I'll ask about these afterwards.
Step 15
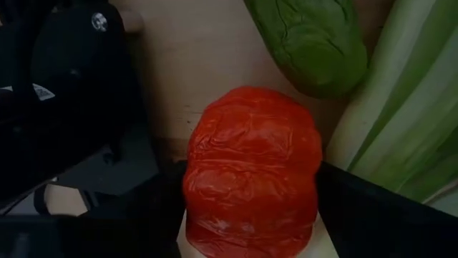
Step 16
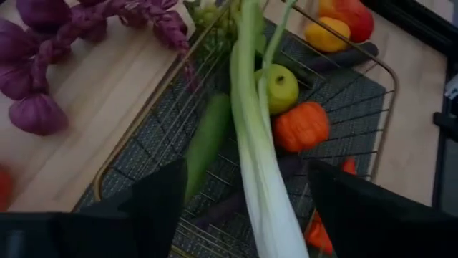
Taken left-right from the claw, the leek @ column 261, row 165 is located 0.022 m right.
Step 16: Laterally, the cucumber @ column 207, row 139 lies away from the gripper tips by 0.038 m left.
